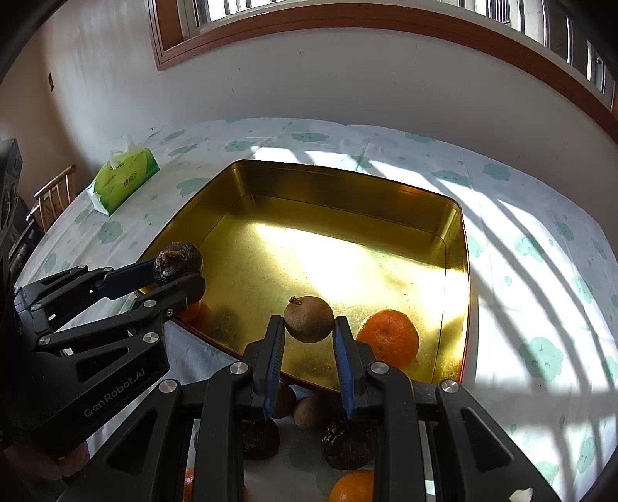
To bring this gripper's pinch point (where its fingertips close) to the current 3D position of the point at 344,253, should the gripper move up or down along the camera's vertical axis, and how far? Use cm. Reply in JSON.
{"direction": "up", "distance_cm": 4.4}

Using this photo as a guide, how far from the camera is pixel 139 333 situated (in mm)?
83

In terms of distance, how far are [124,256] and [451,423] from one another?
32.9 cm

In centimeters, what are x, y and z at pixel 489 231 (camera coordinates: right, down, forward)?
(21.2, -3.6, 21.6)

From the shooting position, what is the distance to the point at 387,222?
22.8 centimetres

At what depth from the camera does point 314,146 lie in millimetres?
348

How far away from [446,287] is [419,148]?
278 mm

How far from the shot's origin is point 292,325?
0.11m

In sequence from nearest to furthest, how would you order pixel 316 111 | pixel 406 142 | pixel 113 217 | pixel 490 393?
pixel 490 393 < pixel 113 217 < pixel 406 142 < pixel 316 111

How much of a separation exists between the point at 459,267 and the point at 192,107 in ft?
2.92

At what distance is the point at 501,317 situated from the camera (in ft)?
0.51

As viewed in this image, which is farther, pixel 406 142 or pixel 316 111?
pixel 316 111

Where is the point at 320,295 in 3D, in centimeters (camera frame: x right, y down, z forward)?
(1.0, 2.6, 18.5)

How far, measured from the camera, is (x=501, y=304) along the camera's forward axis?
0.529 ft

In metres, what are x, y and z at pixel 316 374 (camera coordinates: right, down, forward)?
(0.006, 0.076, 0.147)

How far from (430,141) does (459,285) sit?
33.2 cm

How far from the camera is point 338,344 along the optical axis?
0.323ft

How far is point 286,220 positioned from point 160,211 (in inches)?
7.40

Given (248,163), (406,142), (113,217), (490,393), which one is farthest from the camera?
(406,142)

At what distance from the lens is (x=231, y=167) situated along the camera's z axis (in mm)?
235

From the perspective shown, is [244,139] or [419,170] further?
[244,139]

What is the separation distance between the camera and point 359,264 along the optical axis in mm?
200

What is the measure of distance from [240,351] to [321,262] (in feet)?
0.33

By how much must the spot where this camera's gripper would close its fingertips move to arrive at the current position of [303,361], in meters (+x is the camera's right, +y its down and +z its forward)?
(-0.004, 0.032, 0.024)

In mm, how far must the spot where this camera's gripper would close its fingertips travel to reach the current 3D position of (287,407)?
51

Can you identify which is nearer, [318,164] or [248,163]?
[248,163]

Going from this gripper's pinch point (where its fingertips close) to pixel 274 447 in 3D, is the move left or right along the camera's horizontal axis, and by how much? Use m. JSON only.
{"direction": "left", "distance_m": 0.021}
